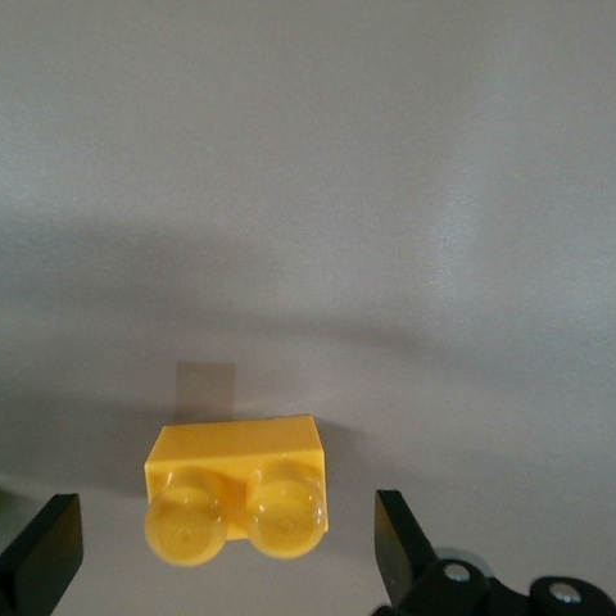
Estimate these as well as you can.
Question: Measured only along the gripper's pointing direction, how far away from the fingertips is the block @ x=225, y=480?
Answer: 0.022 meters

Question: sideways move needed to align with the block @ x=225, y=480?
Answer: 0.003 meters left

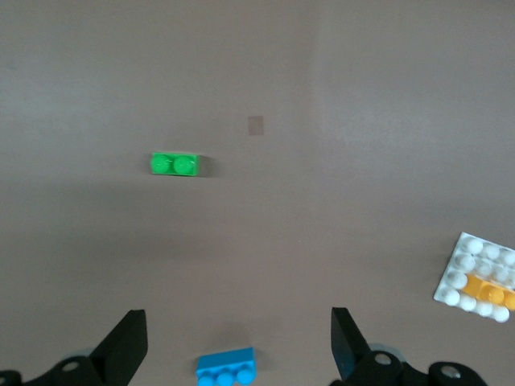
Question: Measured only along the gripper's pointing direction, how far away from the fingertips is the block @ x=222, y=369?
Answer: 0.324 meters

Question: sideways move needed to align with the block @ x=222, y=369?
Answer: 0.052 meters left

